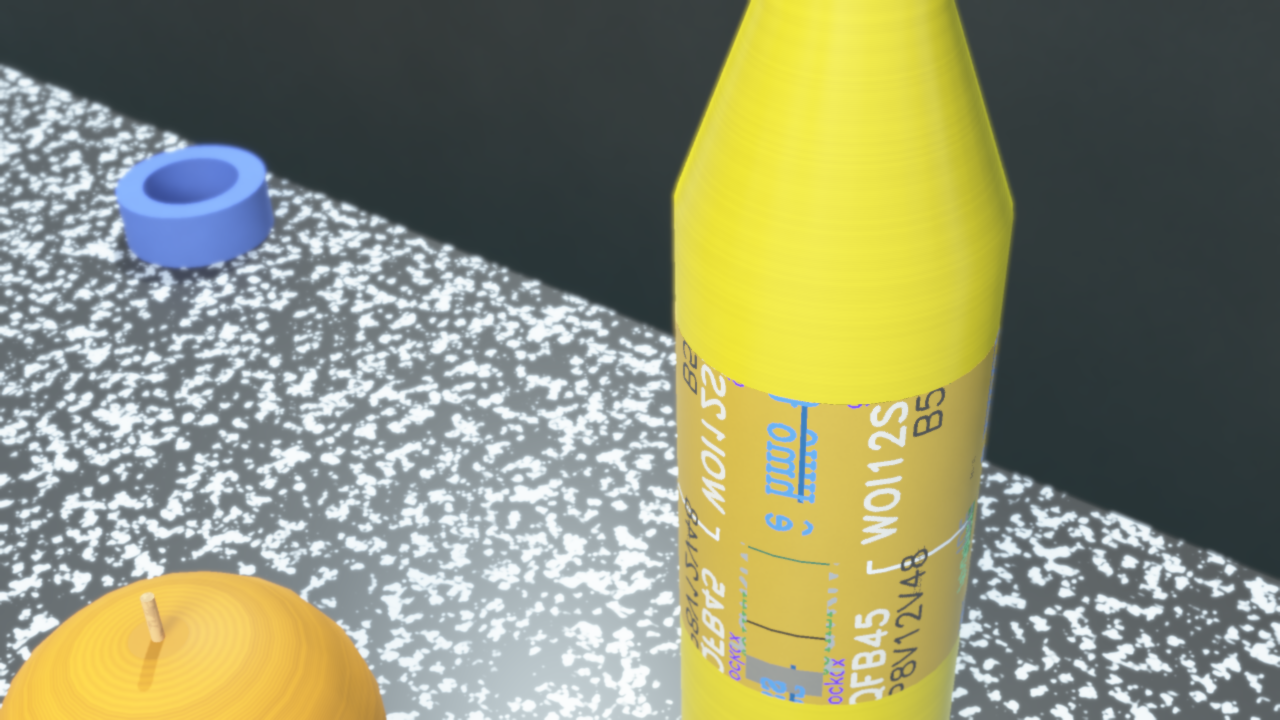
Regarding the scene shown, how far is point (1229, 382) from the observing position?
0.739 metres

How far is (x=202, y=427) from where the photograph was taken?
18.21 inches

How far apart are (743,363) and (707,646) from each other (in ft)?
0.249

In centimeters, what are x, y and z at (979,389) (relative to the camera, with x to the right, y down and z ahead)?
(6.1, 0.5, 28.8)

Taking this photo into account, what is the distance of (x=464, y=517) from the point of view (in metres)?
0.428

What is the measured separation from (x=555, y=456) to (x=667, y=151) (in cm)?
46.1

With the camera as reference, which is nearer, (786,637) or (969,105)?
(969,105)

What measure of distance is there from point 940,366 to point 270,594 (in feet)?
0.449

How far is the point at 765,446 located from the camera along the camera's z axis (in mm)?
285

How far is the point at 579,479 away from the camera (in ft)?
1.441

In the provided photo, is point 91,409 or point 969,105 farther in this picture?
point 91,409

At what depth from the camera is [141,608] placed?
30.3 cm

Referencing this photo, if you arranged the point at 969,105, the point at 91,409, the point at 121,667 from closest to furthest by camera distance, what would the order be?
the point at 969,105, the point at 121,667, the point at 91,409

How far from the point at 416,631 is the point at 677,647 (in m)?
0.064

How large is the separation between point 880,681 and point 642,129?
604 mm

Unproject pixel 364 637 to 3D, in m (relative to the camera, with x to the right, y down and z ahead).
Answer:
(-0.067, 0.068, 0.393)

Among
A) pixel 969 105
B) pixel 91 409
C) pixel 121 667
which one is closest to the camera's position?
pixel 969 105

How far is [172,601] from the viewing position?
12.00 inches

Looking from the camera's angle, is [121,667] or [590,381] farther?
[590,381]

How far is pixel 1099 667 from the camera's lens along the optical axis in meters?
0.378

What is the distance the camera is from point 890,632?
30.9 cm

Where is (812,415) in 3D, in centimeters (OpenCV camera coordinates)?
(3.0, 1.0, 27.7)
